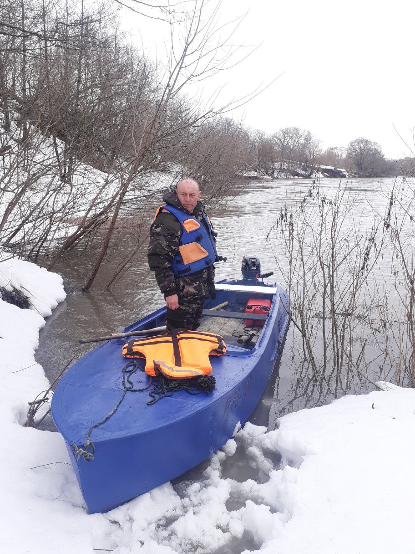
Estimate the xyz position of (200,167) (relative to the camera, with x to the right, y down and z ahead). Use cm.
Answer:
(-17, -257, 937)

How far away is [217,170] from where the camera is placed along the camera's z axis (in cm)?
1051

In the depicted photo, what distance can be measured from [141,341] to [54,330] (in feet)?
9.38

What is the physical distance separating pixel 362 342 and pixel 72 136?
19.1 ft

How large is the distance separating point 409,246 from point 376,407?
8.22m

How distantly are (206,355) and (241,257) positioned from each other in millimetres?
7062

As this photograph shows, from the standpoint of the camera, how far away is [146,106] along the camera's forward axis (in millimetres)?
6973

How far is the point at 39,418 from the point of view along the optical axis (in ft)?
11.5

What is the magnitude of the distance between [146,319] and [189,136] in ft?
15.3

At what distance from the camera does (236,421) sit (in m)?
3.35

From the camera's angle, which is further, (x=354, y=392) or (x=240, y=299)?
(x=240, y=299)

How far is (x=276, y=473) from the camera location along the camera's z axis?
2.87 meters

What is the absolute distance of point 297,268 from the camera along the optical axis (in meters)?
8.62

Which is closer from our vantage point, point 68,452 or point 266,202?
point 68,452

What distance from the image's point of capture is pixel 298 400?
4.43 metres

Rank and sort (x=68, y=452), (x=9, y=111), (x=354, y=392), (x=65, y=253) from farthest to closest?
(x=65, y=253), (x=9, y=111), (x=354, y=392), (x=68, y=452)

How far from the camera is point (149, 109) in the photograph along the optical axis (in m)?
7.51

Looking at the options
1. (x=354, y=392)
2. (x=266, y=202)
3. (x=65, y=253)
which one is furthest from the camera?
(x=266, y=202)

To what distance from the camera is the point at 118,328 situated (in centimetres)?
589

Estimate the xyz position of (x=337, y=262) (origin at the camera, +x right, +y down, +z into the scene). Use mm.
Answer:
(2825, -313, 8676)

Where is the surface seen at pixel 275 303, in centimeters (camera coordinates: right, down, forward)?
(86, 33, 507)

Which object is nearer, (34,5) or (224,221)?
(34,5)

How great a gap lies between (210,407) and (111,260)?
304 inches
